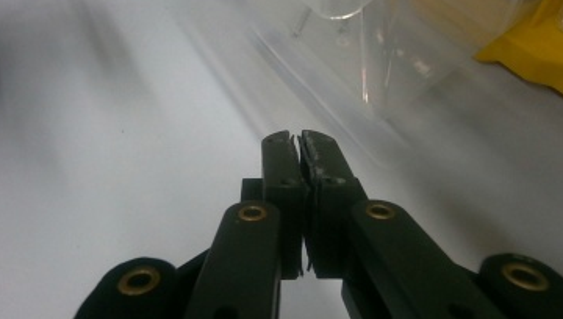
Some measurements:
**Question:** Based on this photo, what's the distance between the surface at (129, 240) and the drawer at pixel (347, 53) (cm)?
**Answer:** About 15.8 cm

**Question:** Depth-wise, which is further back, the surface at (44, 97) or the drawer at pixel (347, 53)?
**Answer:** The surface at (44, 97)

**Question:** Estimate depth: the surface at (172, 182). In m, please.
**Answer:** About 0.185 m

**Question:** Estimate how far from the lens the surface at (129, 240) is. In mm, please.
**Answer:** About 176 mm

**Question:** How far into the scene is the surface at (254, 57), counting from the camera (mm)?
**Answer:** About 211 mm

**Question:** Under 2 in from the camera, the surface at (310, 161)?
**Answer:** No

